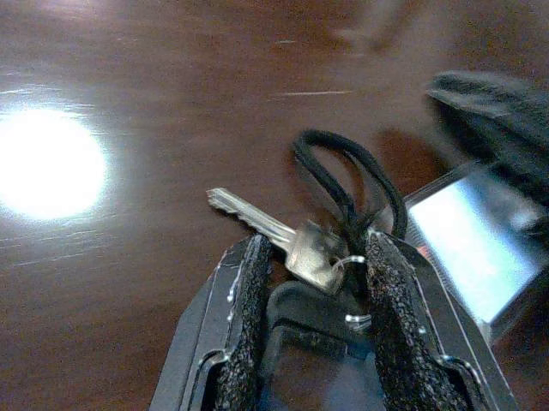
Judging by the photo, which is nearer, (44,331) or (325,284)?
(44,331)

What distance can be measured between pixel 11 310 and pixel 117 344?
0.088 feet

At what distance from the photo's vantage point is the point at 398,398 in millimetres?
73

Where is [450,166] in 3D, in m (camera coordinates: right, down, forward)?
(0.072, -0.016, 0.143)

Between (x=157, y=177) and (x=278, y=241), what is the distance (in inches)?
1.71

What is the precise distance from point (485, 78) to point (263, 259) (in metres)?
0.12

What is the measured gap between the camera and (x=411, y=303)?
0.237 feet

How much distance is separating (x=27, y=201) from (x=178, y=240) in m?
0.04

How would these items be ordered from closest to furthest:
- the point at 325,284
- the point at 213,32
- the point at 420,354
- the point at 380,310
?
the point at 420,354 → the point at 380,310 → the point at 325,284 → the point at 213,32

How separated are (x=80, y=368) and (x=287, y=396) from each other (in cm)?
5.4

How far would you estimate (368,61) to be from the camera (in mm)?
158

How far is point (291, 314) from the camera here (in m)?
0.10

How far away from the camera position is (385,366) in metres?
0.08

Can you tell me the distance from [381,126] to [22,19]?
136 mm

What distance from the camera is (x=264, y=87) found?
0.14 meters

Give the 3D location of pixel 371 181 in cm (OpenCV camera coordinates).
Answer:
(3.6, -0.9, 13.3)

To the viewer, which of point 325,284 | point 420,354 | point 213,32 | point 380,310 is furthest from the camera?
point 213,32

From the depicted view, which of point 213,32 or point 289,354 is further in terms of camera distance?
point 213,32

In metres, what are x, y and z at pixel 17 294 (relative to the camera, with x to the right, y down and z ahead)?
(-0.066, 0.023, 0.088)

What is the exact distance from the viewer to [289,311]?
101 mm

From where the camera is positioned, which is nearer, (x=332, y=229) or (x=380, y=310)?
(x=380, y=310)

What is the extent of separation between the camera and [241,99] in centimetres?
13.0

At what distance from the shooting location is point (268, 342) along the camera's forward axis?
9.9 cm
